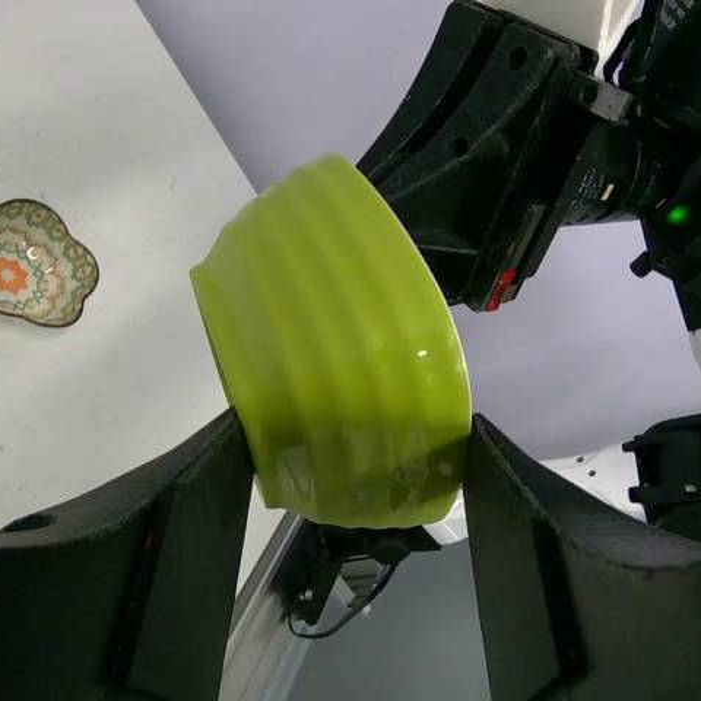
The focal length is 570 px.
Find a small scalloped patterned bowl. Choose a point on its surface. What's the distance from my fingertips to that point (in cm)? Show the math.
Where the fingertips would meet: at (362, 422), depth ~ 14.9 cm
Small scalloped patterned bowl: at (25, 266), depth ~ 43.5 cm
Forward = object depth - fingertip depth = 43.5 - 14.9 = 28.6 cm
Right of the fingertips ~ -27.0 cm
Down from the fingertips ~ -8.5 cm
Straight-line distance = sqrt(forward**2 + right**2 + down**2) = sqrt(28.6**2 + (-27.0)**2 + (-8.5)**2) = 40.2 cm
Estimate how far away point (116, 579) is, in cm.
6.9
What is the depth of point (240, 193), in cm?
68.8
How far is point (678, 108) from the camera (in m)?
0.233
